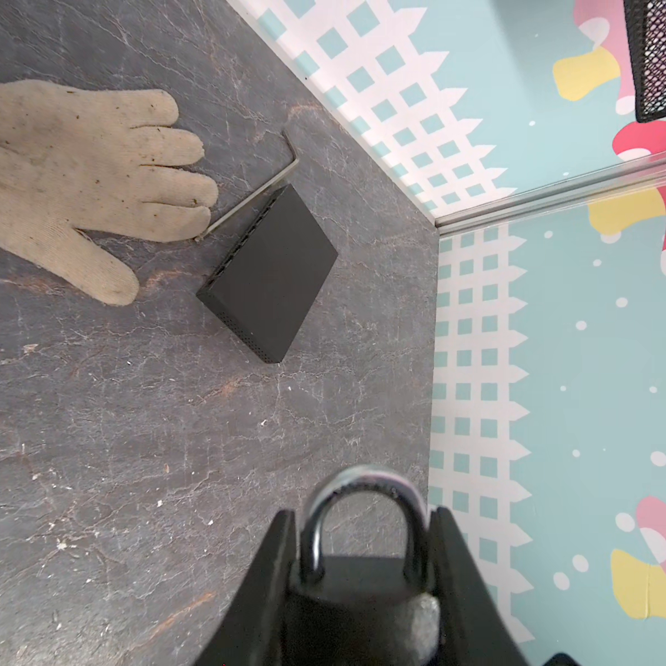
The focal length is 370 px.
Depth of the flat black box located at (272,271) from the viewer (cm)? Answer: The flat black box located at (272,271) sits about 38.4 cm away.
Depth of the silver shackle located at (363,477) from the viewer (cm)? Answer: The silver shackle located at (363,477) sits about 8.3 cm away.
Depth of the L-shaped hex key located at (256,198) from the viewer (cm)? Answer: The L-shaped hex key located at (256,198) sits about 40.6 cm away.
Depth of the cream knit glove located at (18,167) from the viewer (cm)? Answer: The cream knit glove located at (18,167) sits about 24.2 cm away.
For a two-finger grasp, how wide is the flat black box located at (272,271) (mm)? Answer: Looks like 102 mm.
